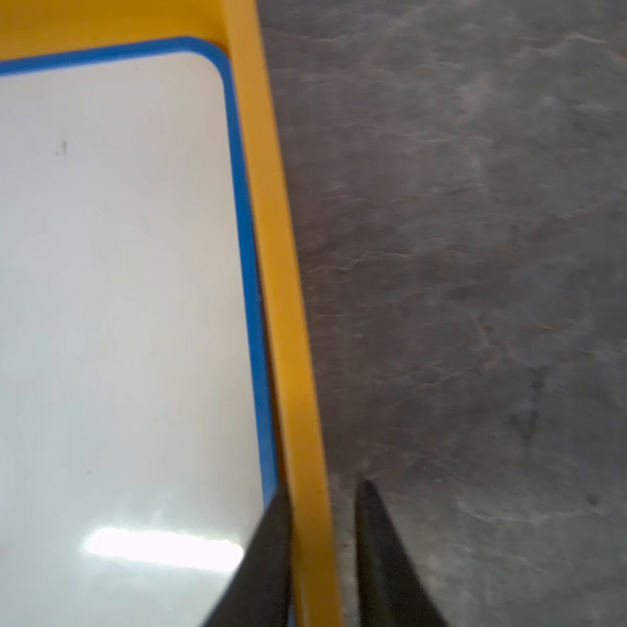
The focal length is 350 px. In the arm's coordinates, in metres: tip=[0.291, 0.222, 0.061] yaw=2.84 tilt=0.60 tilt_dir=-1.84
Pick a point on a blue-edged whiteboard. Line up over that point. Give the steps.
Blue-edged whiteboard: at (34, 297)
Where the gripper would land: (322, 507)
Offset right in the picture ≈ -0.120 m
Offset up in the picture ≈ 0.060 m
Picture right, in the arm's axes = (cos(yaw), sin(yaw)) = (cos(2.84), sin(2.84)) = (-0.955, 0.297)
Picture up, in the arm's axes = (-sin(yaw), cos(yaw)) = (-0.297, -0.955)
Move = offset right * picture right + offset up * picture up = -0.120 * (-0.955, 0.297) + 0.060 * (-0.297, -0.955) = (0.097, -0.093) m
New position = tip + move = (0.291, 0.222) + (0.097, -0.093) = (0.388, 0.129) m
Distance to move = sqrt(0.097^2 + (-0.093)^2) = 0.134 m
Lined up already (within 0.02 m)? 0.134 >= 0.02, so no
